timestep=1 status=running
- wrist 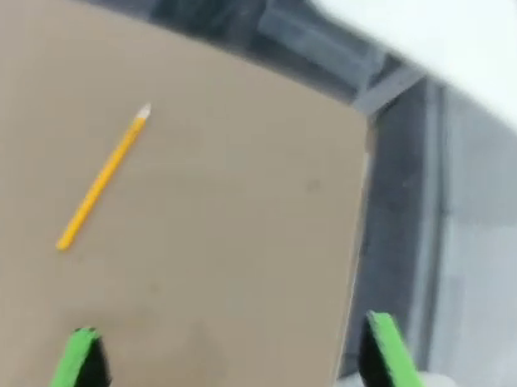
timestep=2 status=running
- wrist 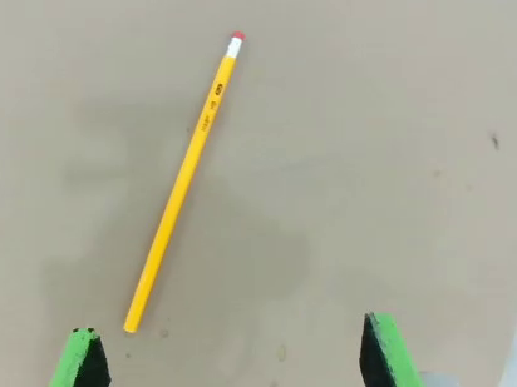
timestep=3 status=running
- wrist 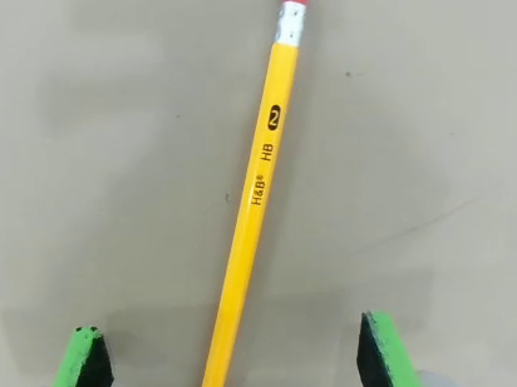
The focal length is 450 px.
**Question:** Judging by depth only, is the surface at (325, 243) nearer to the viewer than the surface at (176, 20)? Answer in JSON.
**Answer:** {"answer": false}

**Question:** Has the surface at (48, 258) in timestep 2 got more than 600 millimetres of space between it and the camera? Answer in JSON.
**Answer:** {"answer": false}

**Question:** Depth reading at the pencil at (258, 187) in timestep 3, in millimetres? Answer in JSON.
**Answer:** {"answer_mm": 134}

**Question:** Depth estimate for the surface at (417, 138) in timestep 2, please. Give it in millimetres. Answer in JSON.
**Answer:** {"answer_mm": 306}

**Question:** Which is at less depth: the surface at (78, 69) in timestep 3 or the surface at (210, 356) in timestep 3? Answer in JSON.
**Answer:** {"answer": "surface at (78, 69) in timestep 3"}

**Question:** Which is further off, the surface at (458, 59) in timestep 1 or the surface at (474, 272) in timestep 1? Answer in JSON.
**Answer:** {"answer": "surface at (474, 272) in timestep 1"}

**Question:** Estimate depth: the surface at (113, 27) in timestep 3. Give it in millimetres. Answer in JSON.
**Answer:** {"answer_mm": 119}

